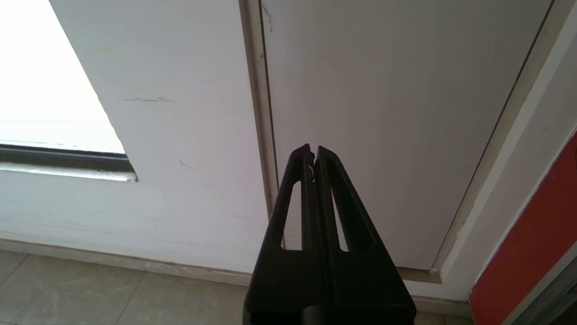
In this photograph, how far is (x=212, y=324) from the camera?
1113 mm

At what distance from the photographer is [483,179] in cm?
75.9

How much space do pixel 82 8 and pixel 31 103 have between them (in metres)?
0.481

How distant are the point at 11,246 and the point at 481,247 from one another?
6.137 ft

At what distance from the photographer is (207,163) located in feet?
2.784

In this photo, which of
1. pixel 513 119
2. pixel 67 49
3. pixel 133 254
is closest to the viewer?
pixel 513 119

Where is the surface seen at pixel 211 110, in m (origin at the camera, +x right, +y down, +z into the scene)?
(-0.179, -0.122, 0.734)

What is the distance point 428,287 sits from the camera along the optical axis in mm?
1041

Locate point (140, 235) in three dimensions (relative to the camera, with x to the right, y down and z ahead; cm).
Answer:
(-55.1, 27.3, 115.7)

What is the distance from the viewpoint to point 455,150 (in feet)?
2.376

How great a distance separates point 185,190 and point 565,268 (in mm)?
911

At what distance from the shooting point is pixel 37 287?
4.189 ft

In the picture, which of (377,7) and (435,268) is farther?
(435,268)

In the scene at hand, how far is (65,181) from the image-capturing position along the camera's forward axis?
1023mm

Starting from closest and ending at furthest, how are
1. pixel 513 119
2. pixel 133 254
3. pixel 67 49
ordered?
pixel 513 119 < pixel 67 49 < pixel 133 254

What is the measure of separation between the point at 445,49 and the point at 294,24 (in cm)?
28.6

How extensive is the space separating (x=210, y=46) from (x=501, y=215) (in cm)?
79.0

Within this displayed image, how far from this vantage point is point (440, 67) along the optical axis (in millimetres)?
612

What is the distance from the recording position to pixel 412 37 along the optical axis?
587mm

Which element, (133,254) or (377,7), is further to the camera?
(133,254)

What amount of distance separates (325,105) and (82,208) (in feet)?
3.136

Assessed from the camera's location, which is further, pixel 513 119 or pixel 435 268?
pixel 435 268

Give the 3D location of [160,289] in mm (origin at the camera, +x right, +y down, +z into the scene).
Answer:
(-510, 509, 1239)
